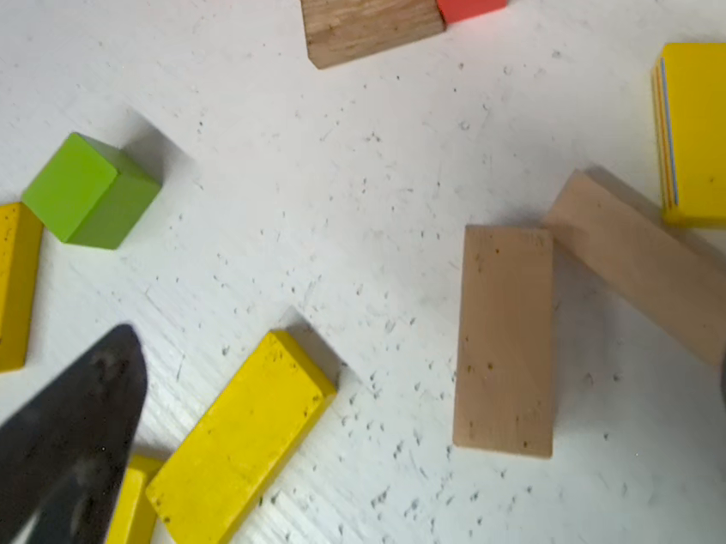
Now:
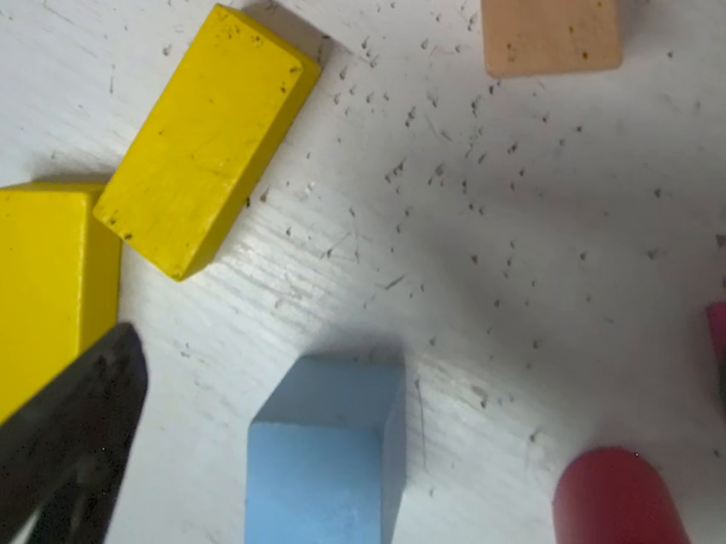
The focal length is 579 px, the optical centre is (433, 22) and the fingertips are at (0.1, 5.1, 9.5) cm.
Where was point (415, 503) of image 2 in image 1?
out of view
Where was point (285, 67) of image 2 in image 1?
[309, 394]
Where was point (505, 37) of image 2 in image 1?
[468, 415]
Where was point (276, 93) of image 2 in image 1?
[300, 416]
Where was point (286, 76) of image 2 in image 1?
[309, 403]
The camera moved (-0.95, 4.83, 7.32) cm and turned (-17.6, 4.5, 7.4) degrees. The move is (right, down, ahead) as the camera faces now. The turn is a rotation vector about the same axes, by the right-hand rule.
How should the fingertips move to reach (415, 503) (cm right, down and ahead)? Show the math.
Match in image 1: out of view, so can't triangulate
Estimated depth ≈ 14.7 cm
Right of the camera ≈ -0.5 cm
Down from the camera ≈ 11.4 cm
From the fingertips = (right, down, depth) − fingertips = (-0.5, 11.4, 14.7) − (0.1, 5.1, 9.5) = (-0.6, 6.3, 5.2) cm
Between the fingers? no
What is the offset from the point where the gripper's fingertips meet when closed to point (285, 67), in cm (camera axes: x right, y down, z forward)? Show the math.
Match in image 1: (309, 394)
Lens distortion: small, but non-square pixels can throw off triangulation
Estimated depth ≈ 14.7 cm
Right of the camera = (x − centre x) × depth ÷ focal length = (285 − 433) × 14.7 ÷ 579 = -3.8 cm
Down from the camera = (y − centre y) × depth ÷ focal length = (67 − 22) × 14.7 ÷ 579 = 1.1 cm
From the fingertips = (right, down, depth) − fingertips = (-3.8, 1.1, 14.7) − (0.1, 5.1, 9.5) = (-3.9, -4.0, 5.2) cm
Between the fingers? no
